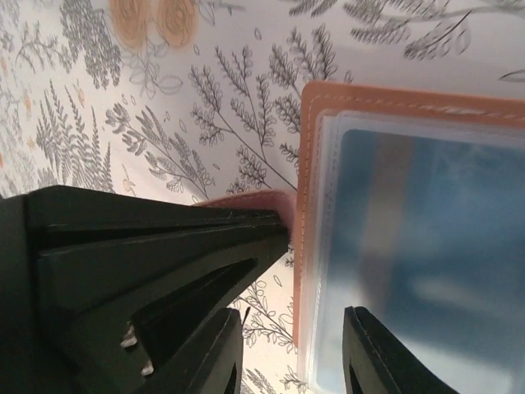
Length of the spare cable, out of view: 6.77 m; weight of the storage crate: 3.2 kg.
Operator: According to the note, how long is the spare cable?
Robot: 6.77 m
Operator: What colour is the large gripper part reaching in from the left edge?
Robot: Black
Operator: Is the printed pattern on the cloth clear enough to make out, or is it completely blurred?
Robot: It is clear enough to make out, though parts of the photo are a little soft.
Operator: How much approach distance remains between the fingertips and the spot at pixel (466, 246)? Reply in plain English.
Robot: Something like 11 millimetres.
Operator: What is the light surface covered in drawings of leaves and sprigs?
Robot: It looks like a patterned cloth or covering with a botanical print.
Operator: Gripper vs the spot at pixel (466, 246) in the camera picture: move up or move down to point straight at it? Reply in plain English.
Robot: Nudge it up.
